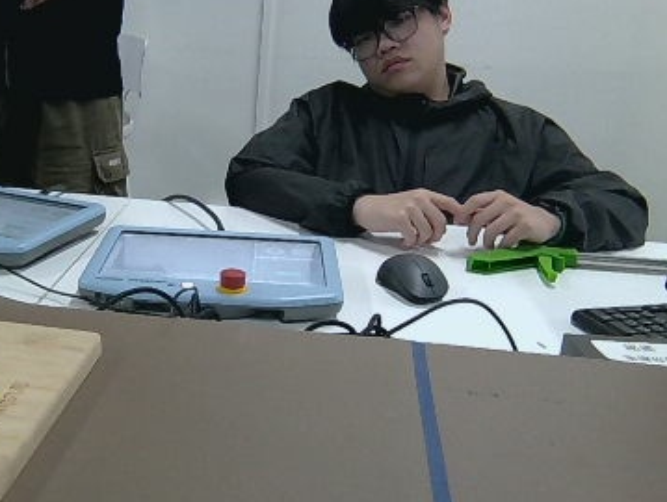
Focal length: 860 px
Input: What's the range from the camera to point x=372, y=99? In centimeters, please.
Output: 152.3 centimeters
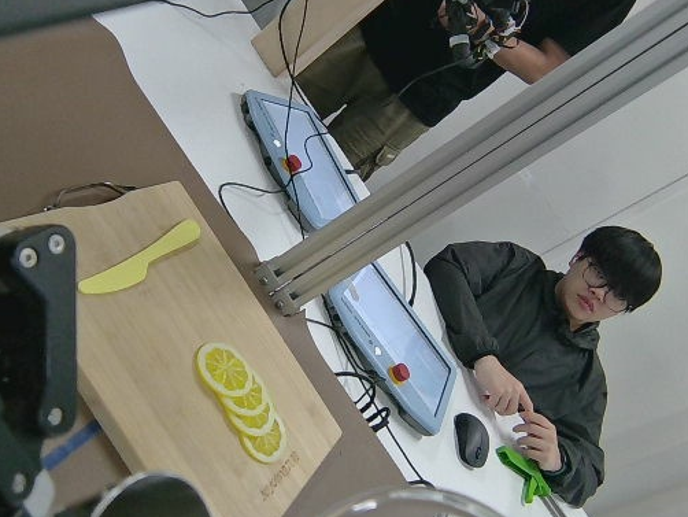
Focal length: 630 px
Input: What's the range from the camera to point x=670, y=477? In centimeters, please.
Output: 241.9 centimeters
